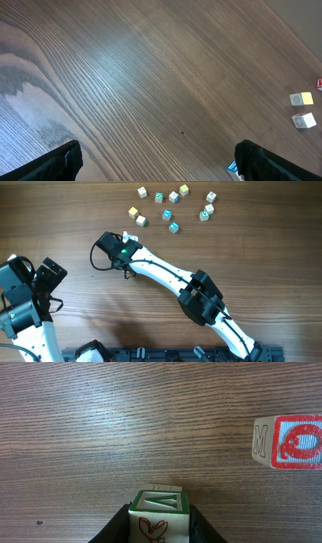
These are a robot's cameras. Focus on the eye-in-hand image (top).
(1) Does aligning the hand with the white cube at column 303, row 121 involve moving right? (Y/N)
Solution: Y
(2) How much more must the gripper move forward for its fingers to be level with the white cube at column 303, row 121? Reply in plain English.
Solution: The white cube at column 303, row 121 lies ahead of the gripper tips, along the gripper axis, by 24.2 cm.
